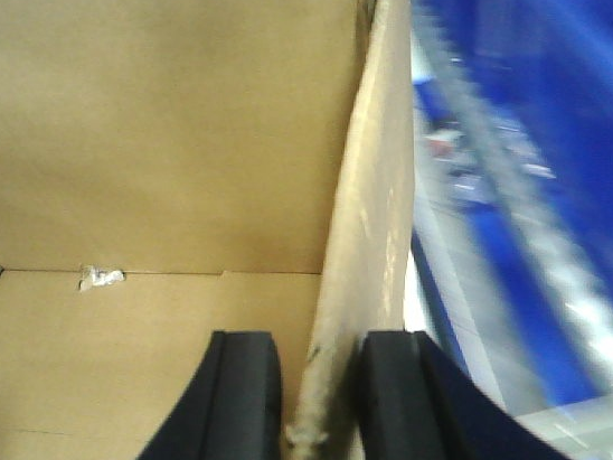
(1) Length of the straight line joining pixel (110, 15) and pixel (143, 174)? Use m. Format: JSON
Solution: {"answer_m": 0.095}
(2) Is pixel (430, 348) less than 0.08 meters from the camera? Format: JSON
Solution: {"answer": false}
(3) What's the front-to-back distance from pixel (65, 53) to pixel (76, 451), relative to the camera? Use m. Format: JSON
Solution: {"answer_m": 0.069}
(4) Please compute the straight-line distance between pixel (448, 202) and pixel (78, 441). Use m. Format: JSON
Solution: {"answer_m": 0.350}
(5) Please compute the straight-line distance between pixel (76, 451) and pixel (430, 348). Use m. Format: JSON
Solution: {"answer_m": 0.284}
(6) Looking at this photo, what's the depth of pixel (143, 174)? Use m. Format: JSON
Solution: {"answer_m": 0.307}
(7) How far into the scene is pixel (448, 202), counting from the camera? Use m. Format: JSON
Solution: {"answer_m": 0.507}
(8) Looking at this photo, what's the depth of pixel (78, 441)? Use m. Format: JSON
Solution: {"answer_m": 0.323}
